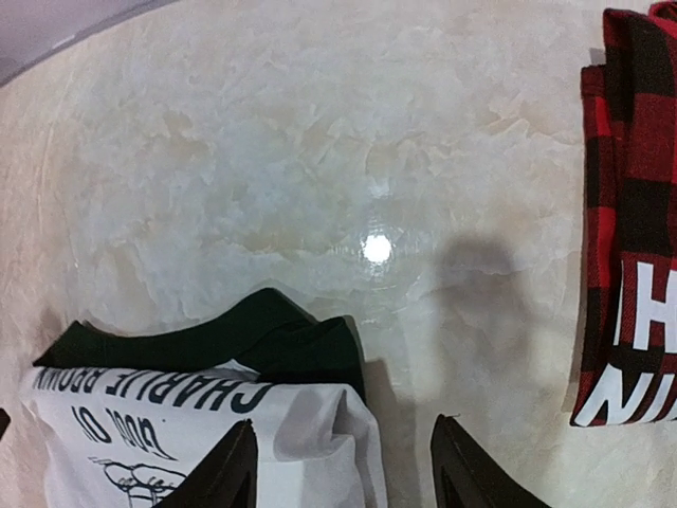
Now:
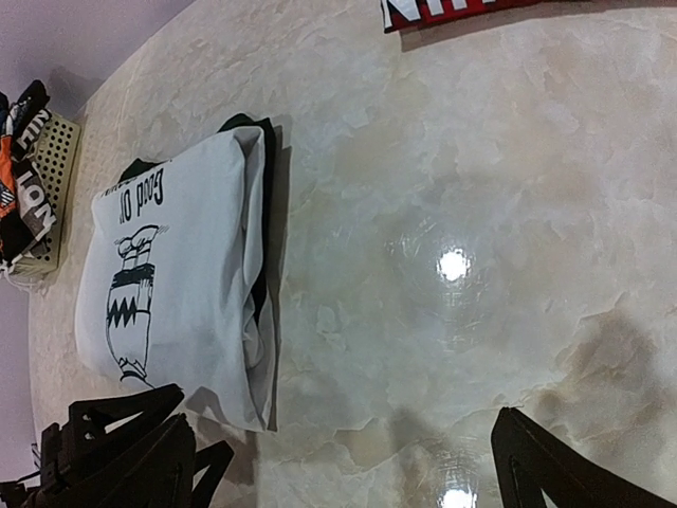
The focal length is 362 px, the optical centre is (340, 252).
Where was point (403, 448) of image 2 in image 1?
out of view
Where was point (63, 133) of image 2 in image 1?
out of view
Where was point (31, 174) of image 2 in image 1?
out of view
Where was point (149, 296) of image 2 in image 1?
out of view
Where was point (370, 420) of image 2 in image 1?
out of view
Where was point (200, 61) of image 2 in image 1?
[188, 184]
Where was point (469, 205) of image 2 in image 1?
out of view
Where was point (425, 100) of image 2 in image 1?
[553, 484]
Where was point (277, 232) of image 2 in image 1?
out of view
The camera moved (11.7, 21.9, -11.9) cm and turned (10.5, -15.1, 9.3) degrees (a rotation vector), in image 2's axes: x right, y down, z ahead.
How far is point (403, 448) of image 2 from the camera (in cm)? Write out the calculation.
In image 1: out of view, so can't triangulate
Depth by eye: about 17.7 cm
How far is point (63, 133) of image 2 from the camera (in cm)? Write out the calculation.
In image 1: out of view, so can't triangulate
Depth by eye: about 48.9 cm
